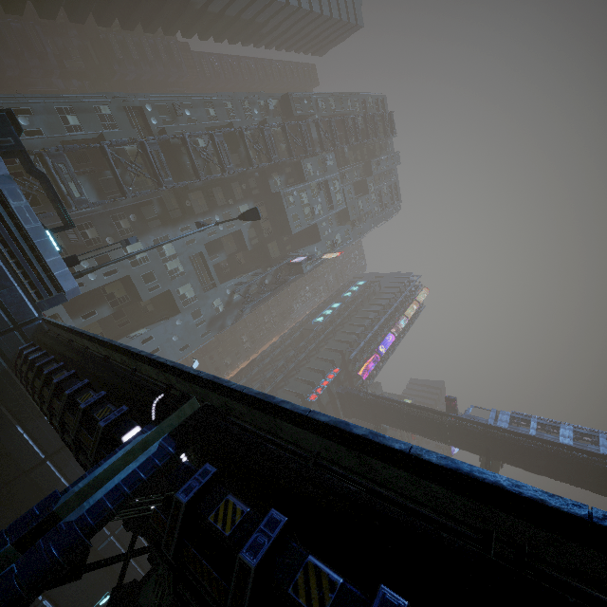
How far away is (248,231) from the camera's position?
1608 inches

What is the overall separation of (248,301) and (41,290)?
2632 centimetres

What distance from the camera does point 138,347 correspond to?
30.7m

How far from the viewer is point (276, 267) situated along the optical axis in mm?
41438

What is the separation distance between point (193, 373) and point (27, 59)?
6708 cm

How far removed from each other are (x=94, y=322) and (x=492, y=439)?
48.0m

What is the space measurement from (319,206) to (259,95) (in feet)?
59.5

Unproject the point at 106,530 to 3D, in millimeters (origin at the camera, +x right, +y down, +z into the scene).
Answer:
(-10628, 12267, 16391)

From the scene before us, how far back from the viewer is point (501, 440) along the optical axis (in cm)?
3694

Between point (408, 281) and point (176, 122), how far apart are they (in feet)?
195

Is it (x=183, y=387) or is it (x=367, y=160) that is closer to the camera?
(x=183, y=387)

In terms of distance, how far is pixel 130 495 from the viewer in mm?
4438

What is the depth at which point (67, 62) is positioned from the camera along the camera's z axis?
5022 cm

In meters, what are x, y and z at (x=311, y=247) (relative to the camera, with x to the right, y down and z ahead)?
(1.22, -8.56, 46.06)

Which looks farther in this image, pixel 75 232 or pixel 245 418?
pixel 75 232

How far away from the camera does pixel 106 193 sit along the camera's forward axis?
2670cm

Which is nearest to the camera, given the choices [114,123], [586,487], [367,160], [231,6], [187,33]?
[114,123]

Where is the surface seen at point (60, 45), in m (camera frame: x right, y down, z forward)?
(-40.30, -42.82, 50.28)

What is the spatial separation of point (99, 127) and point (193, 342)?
22633 millimetres

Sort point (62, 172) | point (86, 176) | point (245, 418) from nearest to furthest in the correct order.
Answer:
point (245, 418)
point (62, 172)
point (86, 176)

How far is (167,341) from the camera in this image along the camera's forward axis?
32906 millimetres

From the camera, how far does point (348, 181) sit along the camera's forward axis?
58.5 metres

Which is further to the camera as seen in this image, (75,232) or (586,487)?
(586,487)
